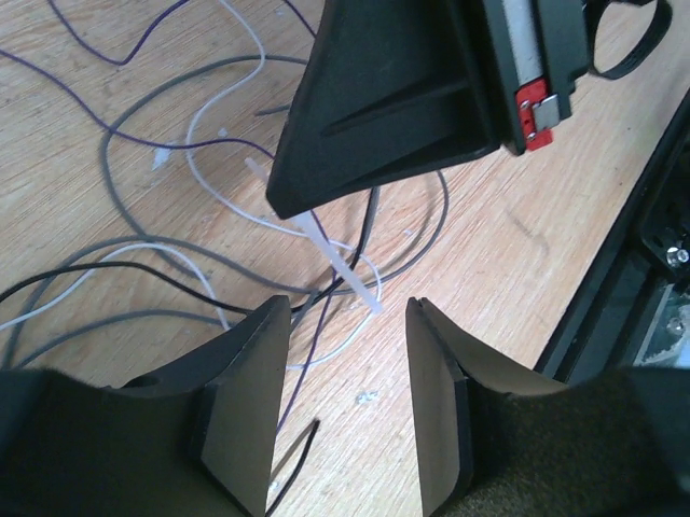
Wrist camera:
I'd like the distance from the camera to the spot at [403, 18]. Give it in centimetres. 11.8 centimeters
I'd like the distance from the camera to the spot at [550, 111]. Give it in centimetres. 11.5 centimeters
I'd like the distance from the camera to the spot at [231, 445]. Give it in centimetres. 7.3 centimeters
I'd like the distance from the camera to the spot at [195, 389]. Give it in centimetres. 6.6 centimeters
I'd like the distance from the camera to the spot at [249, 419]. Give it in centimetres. 8.5 centimeters
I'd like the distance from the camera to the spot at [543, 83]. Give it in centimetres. 11.2 centimeters
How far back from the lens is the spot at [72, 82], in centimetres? 21.6 centimeters
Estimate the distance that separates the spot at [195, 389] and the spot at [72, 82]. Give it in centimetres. 22.1 centimeters
